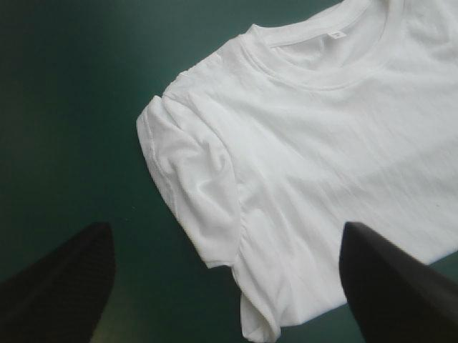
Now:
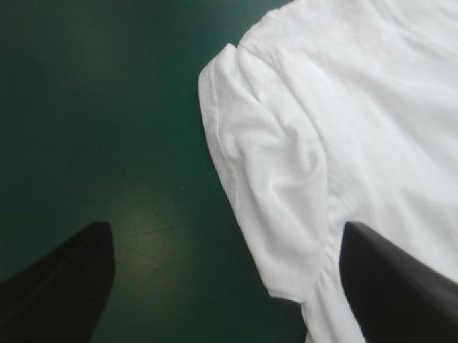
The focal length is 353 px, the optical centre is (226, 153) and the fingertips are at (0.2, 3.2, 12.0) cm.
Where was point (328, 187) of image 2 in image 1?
[235, 178]
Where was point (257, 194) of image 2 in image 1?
[188, 191]
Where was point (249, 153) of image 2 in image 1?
[179, 165]
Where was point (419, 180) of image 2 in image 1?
[295, 168]
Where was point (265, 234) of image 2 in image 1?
[197, 221]
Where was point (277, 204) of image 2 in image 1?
[203, 197]
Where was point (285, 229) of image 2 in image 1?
[211, 213]
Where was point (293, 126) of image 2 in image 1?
[206, 140]
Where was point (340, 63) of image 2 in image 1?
[232, 99]
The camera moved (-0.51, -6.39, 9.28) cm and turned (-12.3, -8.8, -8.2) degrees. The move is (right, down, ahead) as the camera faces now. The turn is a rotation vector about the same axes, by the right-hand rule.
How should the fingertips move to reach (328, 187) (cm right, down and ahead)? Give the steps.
In image 1: (235, 178)
Lens distortion: small
Without the rotation = (235, 178) rotated by (12.3, 8.8, 8.2) degrees = (292, 107)
Disparity in y = 107 - 187 = -80 px
Pixels from centre = 107 - 153 = -46 px
Depth = (focal length · move down - pixels from centre · move ahead) / disparity = (353 · (-6.39) - (-46) · 9.28) / (-80) = (-2255.67 - (-426.88)) / (-80) = -1828.79 / (-80) = 22.9 cm
Right of the camera = (x - centre x) · depth / focal length = (328 - 226) · 22.9 / 353 = 6.6 cm
Down from the camera = (y - centre y) · depth / focal length = (187 - 153) · 22.9 / 353 = 2.2 cm
Offset = (right, down, depth) - fingertips = (6.6, 2.2, 22.9) - (0.2, 3.2, 12.0) = (6.4, -1.0, 10.9) cm
Would the fingertips close on that exact spot? no
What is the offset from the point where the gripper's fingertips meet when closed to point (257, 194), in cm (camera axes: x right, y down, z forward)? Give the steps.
In image 1: (188, 191)
Lens distortion: small
Without the rotation = (188, 191) rotated by (12.3, 8.8, 8.2) degrees = (243, 113)
Disparity in y = 113 - 194 = -81 px
Pixels from centre = 113 - 153 = -40 px
Depth = (focal length · move down - pixels from centre · move ahead) / disparity = (353 · (-6.39) - (-40) · 9.28) / (-81) = (-2255.67 - (-371.2)) / (-81) = -1884.47 / (-81) = 23.3 cm
Right of the camera = (x - centre x) · depth / focal length = (257 - 226) · 23.3 / 353 = 2.0 cm
Down from the camera = (y - centre y) · depth / focal length = (194 - 153) · 23.3 / 353 = 2.7 cm
Offset = (right, down, depth) - fingertips = (2.0, 2.7, 23.3) - (0.2, 3.2, 12.0) = (1.8, -0.5, 11.3) cm
Would the fingertips close on that exact spot? no
